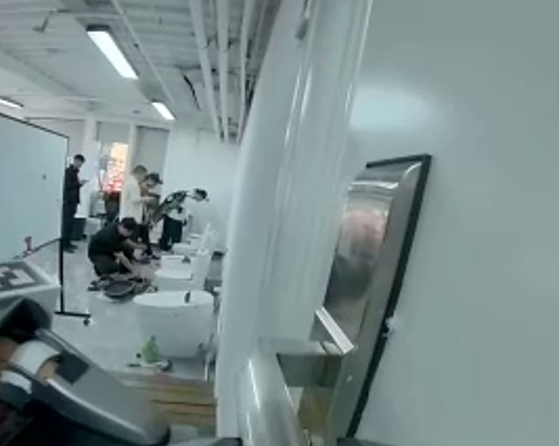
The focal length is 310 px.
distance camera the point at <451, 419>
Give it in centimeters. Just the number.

8.9

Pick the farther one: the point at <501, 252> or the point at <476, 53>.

point at <476, 53>

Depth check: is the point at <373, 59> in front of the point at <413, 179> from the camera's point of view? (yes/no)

no

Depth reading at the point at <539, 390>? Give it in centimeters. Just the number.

6.2

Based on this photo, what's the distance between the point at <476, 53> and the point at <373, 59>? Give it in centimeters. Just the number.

13.0

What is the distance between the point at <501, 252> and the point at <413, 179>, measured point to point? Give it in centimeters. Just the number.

6.3

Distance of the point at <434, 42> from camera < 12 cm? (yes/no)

no

